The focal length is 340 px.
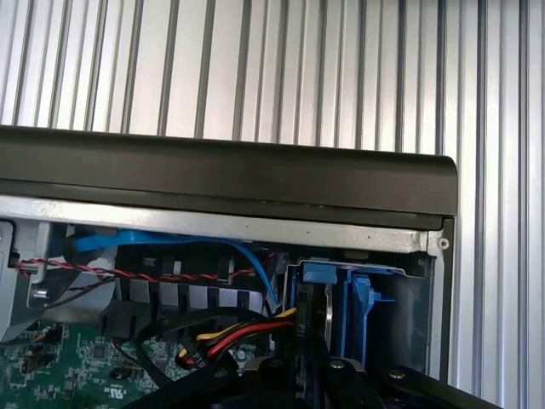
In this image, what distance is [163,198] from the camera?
6.31 inches

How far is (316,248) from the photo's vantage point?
0.174 m

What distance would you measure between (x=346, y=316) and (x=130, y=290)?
146mm

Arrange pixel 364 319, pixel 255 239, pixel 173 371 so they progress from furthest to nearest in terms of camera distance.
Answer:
pixel 173 371
pixel 364 319
pixel 255 239

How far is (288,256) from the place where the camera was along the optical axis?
17.5 centimetres

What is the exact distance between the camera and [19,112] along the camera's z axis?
0.359 metres

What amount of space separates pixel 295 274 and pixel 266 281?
0.046m

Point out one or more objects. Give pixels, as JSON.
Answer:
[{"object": "disk", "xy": [331, 314]}, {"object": "blue cable", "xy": [163, 239]}]

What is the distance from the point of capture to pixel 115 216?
0.531ft

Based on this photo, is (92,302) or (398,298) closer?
(398,298)

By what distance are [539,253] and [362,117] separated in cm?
21.6

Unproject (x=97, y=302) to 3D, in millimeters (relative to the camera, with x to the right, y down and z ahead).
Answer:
(-169, 91, 321)

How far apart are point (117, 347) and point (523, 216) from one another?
402 millimetres

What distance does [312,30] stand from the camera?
35.0 cm

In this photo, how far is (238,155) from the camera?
162mm

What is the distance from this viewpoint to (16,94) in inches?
14.19

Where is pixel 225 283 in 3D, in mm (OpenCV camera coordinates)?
(-31, 49, 220)

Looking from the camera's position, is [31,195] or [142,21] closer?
[31,195]
